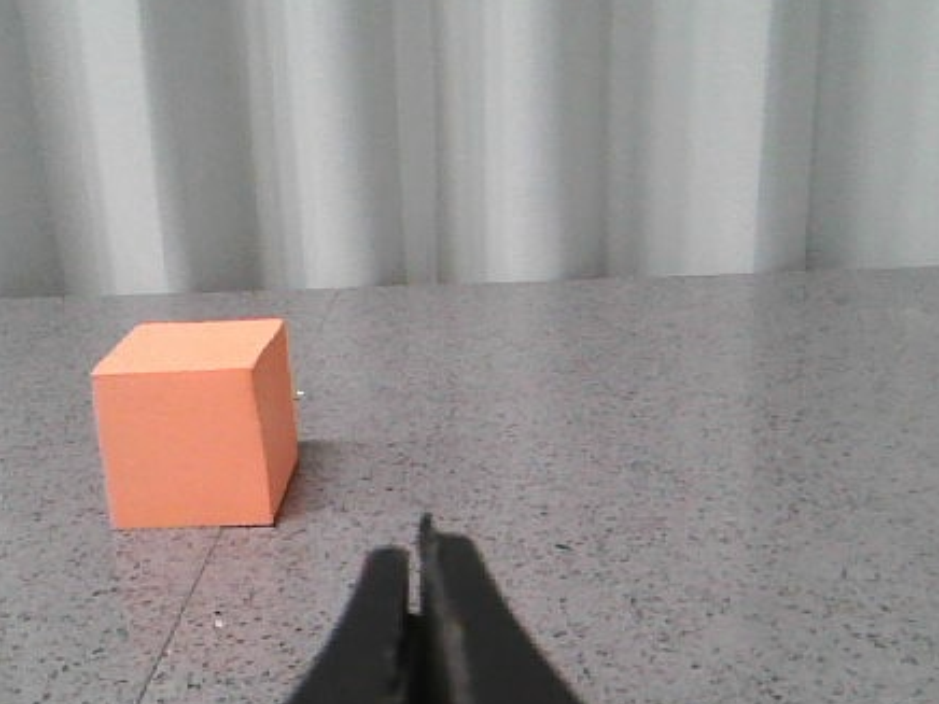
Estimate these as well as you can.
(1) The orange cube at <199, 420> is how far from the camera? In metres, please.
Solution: 0.381 metres
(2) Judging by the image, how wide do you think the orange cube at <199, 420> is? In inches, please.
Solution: 3.2 inches
